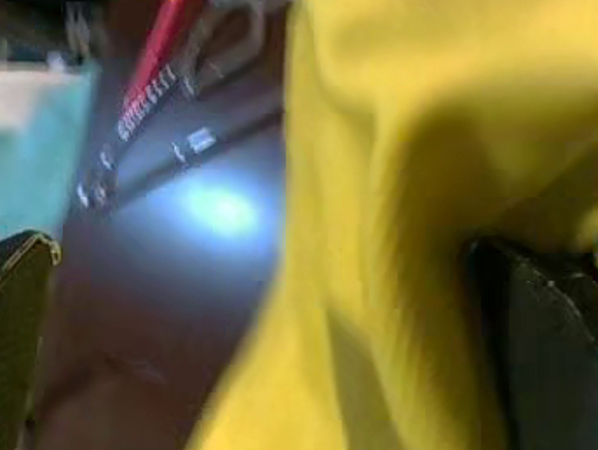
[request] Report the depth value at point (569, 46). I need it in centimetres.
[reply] ~7.9 centimetres
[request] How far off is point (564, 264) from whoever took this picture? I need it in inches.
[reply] ~3.6 inches
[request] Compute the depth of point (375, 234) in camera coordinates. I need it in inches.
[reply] ~3.7 inches
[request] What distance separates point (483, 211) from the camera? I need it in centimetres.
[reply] ~9.6 centimetres
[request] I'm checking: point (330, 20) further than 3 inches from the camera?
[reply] yep
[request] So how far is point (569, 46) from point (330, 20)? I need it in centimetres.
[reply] ~3.3 centimetres
